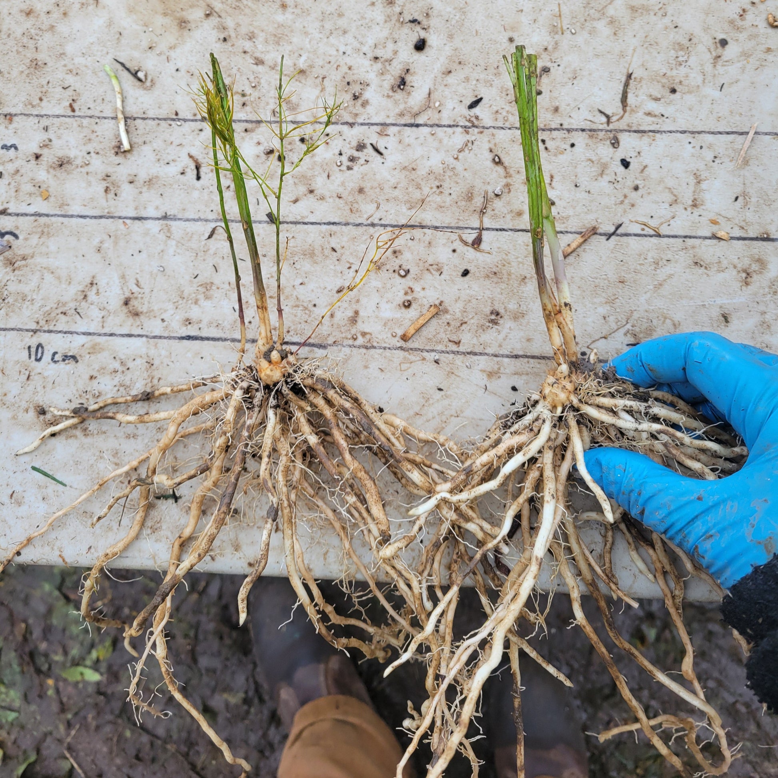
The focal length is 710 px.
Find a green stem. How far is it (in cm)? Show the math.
Pixel: (541, 209)
Edge pixels: (517, 46), (561, 363)
Size in pixels = √((561 - 517)² + (363 - 46)²) = 320 px
True size ≈ 13.3 cm
Distance = focal length × true size / size in pixels = 710 × 13.3 / 320 = 29.5 cm
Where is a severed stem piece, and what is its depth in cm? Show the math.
Pixel: (119, 108)
Edge pixels: (109, 64), (128, 150)
Size in pixels = √((128 - 109)² + (150 - 64)²) = 88 px
True size ≈ 4.4 cm
Distance = focal length × true size / size in pixels = 710 × 4.4 / 88 = 35.5 cm
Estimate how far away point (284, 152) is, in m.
0.348
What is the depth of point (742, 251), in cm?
34.3
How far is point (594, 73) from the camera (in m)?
0.348
